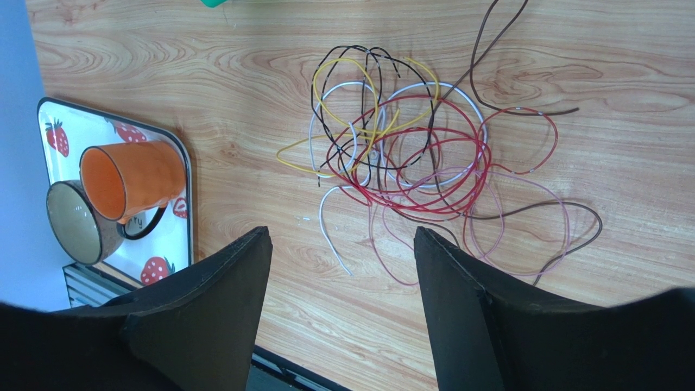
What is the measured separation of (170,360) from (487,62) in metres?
0.285

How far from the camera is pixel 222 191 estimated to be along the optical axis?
444 millimetres

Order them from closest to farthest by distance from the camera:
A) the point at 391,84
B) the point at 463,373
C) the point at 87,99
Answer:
the point at 463,373
the point at 391,84
the point at 87,99

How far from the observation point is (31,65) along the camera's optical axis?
0.596 metres

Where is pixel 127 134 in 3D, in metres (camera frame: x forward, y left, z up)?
(0.495, 0.307, 0.084)

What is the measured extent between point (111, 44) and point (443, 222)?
0.490 meters

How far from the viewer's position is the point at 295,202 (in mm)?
394

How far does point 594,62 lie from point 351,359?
14.79 inches

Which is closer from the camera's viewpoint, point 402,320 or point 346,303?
point 402,320

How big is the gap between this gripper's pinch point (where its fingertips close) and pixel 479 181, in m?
0.163

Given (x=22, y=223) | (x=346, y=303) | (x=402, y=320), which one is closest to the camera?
(x=402, y=320)

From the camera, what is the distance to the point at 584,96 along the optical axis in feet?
0.814

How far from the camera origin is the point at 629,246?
10.18 inches

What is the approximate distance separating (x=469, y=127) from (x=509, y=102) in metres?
0.035

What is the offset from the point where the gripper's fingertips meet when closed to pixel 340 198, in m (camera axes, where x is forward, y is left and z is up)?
(0.216, 0.002, 0.013)

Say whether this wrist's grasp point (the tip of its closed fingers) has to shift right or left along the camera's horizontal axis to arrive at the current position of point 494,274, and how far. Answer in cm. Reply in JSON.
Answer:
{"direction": "right", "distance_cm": 4.0}

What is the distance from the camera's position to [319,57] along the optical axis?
335mm

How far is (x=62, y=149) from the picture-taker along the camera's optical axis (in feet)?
1.935

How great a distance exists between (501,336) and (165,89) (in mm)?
483

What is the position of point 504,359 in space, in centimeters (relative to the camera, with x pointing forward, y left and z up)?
(6.5, -3.0, -3.1)

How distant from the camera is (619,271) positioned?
26.6 cm

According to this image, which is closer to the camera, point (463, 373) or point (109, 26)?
point (463, 373)

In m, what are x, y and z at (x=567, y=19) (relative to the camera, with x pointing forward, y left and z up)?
(0.241, -0.156, 0.122)

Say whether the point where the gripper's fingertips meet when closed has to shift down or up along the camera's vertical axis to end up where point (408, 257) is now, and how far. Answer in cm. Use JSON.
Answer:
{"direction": "down", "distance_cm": 4.6}

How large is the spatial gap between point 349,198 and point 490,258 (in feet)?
0.472

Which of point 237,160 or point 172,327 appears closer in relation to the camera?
point 172,327

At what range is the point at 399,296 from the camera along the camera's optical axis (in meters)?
0.363
